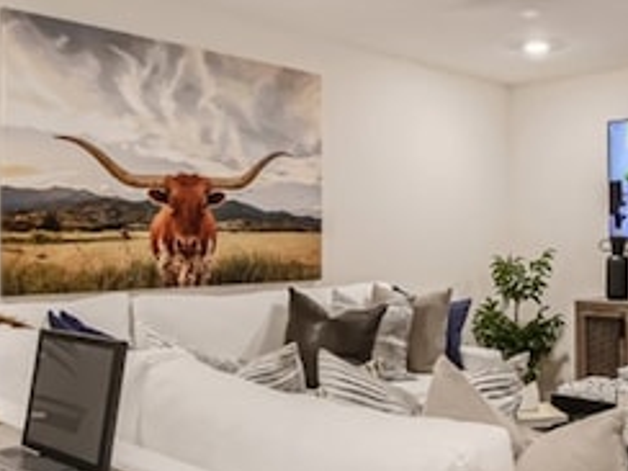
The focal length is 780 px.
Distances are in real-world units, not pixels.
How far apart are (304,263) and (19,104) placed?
64.3 inches

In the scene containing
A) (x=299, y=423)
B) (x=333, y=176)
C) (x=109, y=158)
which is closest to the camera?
(x=299, y=423)

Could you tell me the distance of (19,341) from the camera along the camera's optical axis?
250 cm

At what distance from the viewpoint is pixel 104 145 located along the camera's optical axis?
12.7 ft

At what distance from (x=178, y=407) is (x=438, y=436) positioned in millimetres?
656

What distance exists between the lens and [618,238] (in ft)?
16.1

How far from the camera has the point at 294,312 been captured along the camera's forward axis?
13.0 feet

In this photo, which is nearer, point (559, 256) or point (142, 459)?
point (142, 459)

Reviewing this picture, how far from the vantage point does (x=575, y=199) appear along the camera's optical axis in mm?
5348

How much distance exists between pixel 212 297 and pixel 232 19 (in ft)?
4.84

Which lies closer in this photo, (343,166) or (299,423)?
(299,423)

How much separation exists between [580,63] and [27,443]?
4.30 meters

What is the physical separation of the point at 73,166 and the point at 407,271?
7.17 ft

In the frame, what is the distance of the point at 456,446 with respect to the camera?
1139mm

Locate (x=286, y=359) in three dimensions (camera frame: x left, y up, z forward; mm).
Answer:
(64, -350, 2271)

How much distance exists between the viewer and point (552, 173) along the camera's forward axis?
18.1 feet

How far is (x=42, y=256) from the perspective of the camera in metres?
3.71

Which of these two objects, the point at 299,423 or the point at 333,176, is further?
the point at 333,176

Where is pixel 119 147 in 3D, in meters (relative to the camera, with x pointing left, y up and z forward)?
(0.87, 0.40, 3.90)

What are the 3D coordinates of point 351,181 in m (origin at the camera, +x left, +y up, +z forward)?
(-0.25, 0.33, 4.80)

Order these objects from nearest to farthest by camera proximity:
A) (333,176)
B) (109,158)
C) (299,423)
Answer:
(299,423) → (109,158) → (333,176)

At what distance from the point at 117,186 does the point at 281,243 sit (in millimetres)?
946

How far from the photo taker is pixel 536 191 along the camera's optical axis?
560cm
